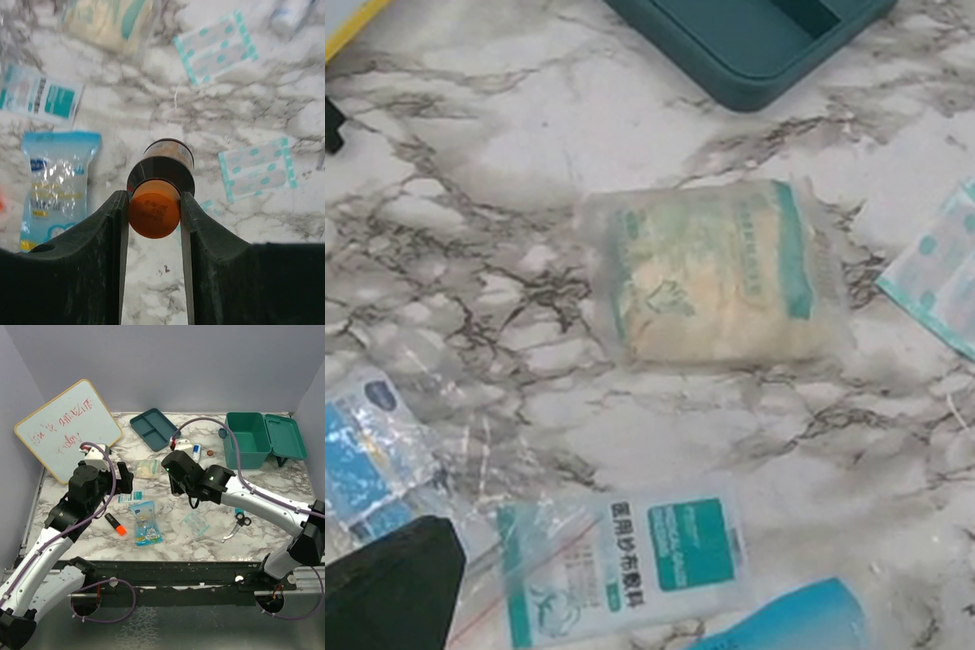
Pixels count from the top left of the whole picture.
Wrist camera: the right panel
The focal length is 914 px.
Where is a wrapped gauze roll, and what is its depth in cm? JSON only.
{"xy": [709, 272], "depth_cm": 41.1}
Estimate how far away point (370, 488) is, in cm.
35.3
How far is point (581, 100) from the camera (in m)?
0.45
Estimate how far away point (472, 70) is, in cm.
44.3
